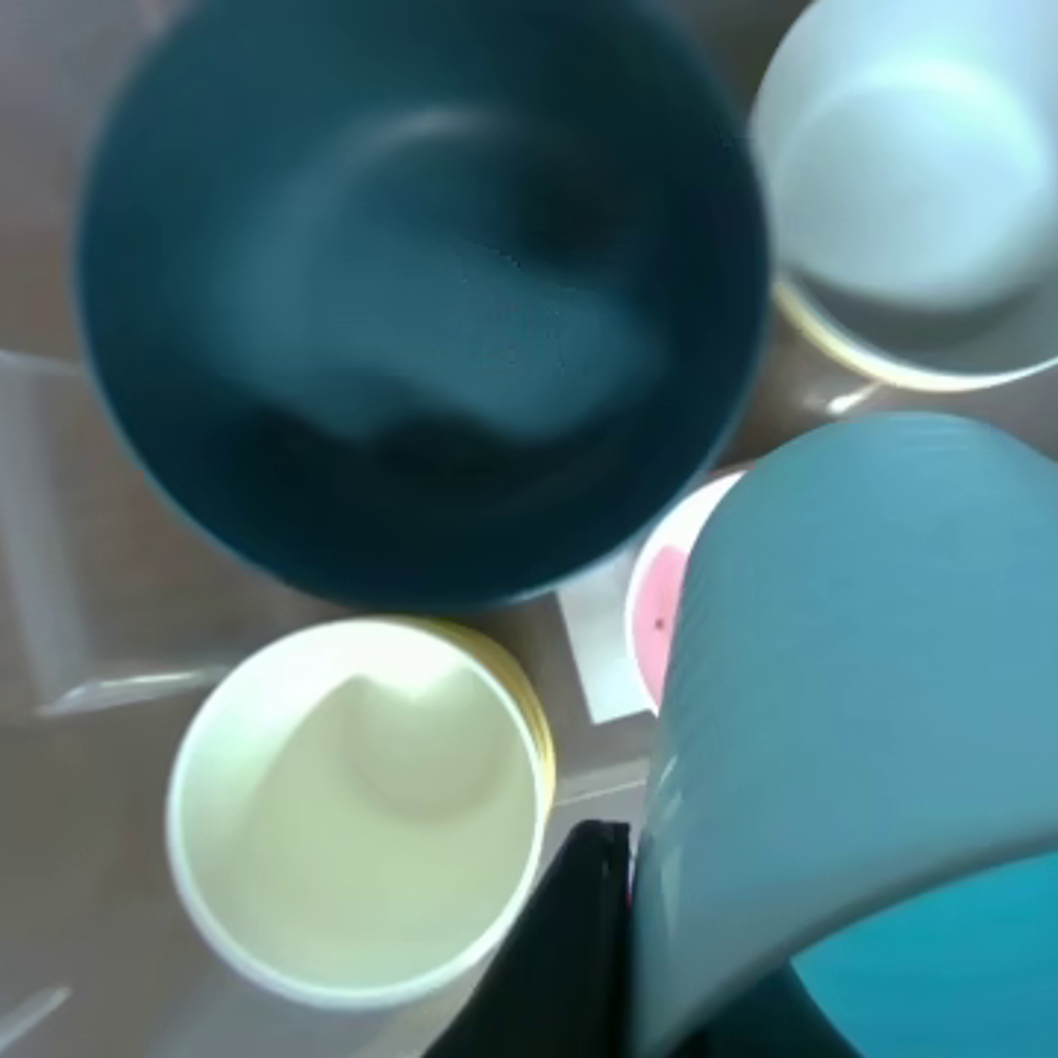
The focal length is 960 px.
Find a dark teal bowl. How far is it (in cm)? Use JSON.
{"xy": [409, 295], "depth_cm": 28.3}
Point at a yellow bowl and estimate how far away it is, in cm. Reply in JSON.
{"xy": [357, 809], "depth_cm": 26.0}
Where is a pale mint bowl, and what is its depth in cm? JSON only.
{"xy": [965, 177], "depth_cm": 30.2}
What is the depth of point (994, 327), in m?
0.297
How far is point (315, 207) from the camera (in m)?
0.261
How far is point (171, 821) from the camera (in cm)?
18.9
